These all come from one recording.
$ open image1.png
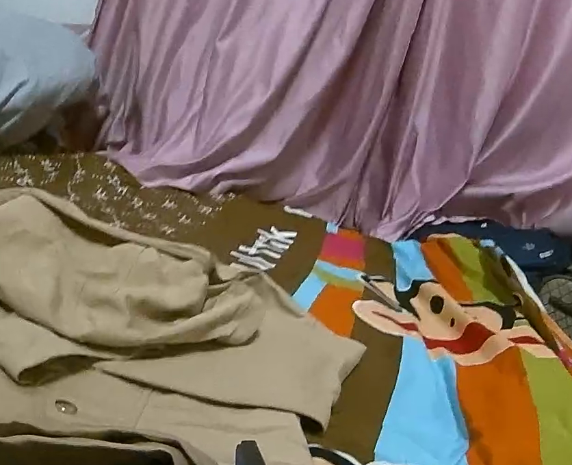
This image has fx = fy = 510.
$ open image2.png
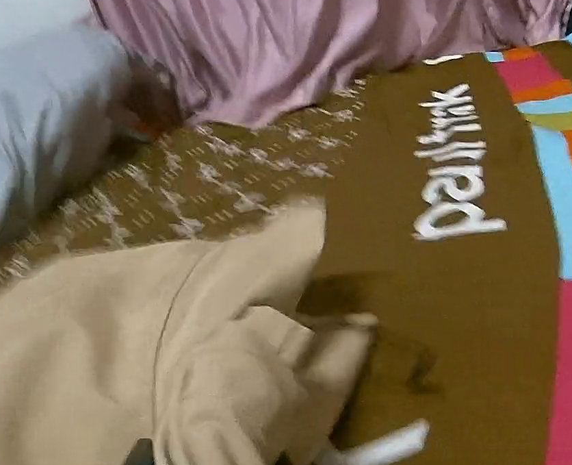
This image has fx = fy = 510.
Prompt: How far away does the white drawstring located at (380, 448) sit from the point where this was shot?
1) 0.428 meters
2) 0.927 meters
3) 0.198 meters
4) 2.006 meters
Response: 3

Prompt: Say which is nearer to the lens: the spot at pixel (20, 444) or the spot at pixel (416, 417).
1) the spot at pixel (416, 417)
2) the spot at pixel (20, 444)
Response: 2

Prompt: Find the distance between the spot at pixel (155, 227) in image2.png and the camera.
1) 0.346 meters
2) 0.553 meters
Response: 2

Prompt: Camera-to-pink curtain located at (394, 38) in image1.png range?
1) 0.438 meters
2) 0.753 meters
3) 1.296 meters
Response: 3

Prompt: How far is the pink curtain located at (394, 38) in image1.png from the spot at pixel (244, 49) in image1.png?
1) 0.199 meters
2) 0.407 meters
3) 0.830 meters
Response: 2

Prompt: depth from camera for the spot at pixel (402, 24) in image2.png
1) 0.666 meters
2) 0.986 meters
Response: 2

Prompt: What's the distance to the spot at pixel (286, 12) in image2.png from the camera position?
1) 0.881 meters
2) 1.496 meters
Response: 1

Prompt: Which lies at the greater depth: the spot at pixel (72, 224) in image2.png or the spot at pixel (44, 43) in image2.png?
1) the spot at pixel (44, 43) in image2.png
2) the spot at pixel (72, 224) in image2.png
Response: 1

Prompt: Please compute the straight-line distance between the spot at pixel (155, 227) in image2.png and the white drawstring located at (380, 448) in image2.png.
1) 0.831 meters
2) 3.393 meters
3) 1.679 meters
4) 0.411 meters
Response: 4

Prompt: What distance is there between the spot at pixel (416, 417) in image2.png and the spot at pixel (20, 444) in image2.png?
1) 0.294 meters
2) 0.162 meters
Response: 2

